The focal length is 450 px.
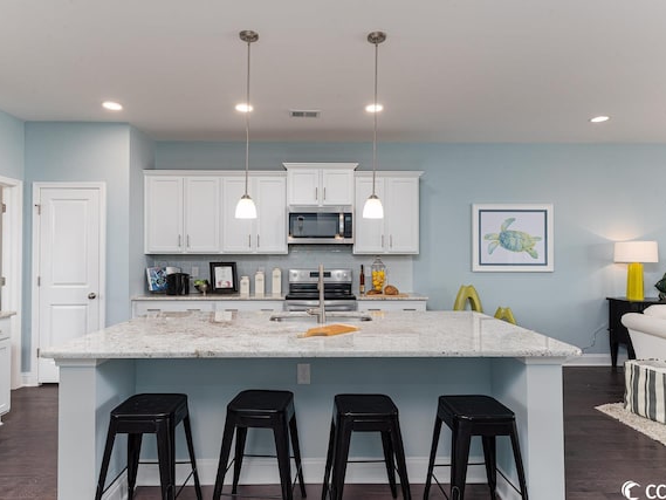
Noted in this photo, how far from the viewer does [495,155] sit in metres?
5.29

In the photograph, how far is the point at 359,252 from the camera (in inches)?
192

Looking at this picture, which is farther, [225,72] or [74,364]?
[225,72]

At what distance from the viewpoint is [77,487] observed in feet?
6.45

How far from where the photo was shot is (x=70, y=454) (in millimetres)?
1971

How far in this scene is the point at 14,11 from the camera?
2.41 metres

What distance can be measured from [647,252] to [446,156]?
2409 mm

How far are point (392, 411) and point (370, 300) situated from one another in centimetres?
253

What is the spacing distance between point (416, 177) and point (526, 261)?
1693mm

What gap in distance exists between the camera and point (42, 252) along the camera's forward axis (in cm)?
436

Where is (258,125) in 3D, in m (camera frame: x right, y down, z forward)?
(-0.75, -1.25, 4.52)

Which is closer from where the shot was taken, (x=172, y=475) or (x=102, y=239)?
(x=172, y=475)

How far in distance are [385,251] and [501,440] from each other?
107 inches

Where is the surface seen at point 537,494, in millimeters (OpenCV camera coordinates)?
(915, 1094, 2030)

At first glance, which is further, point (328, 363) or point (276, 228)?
point (276, 228)

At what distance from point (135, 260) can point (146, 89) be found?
5.80 feet

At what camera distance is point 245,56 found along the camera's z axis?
9.82 ft

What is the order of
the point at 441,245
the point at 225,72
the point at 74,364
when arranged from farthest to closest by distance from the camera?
the point at 441,245, the point at 225,72, the point at 74,364

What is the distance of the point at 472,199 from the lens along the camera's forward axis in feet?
17.3

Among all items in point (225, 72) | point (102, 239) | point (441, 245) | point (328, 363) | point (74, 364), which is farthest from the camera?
point (441, 245)

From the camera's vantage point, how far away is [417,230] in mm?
4872

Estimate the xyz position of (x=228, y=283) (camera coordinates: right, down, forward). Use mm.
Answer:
(-1146, 373, 4930)

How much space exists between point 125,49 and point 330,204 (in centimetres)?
242
